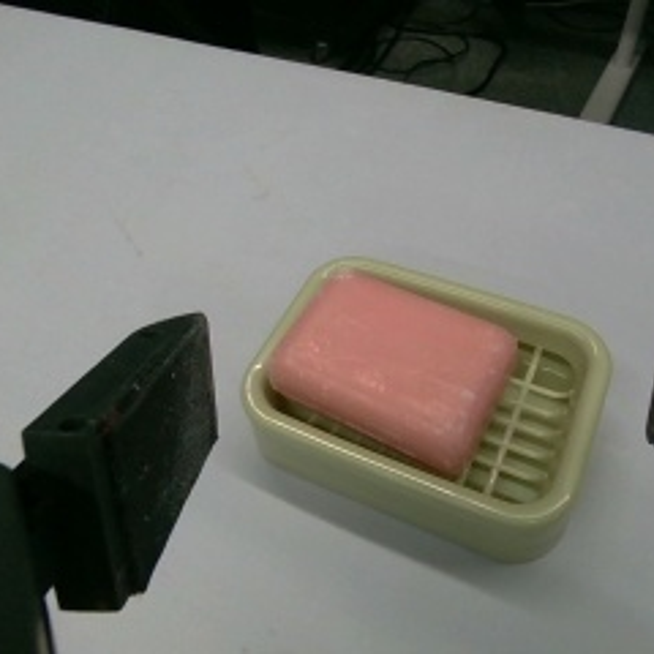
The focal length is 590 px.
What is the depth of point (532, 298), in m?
0.268
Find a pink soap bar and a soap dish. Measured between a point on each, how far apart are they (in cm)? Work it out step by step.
Pink soap bar: at (391, 361), depth ≈ 20.0 cm
Soap dish: at (494, 510), depth ≈ 18.1 cm
Gap in the image plane ≈ 5.5 cm
Depth gap = 20.0 - 18.1 = 1.9 cm
Total distance = √(gap in the image plane² + depth gap²) = √(5.5² + 1.9²) = 5.8 cm
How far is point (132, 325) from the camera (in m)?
0.275
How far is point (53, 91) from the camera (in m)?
0.399
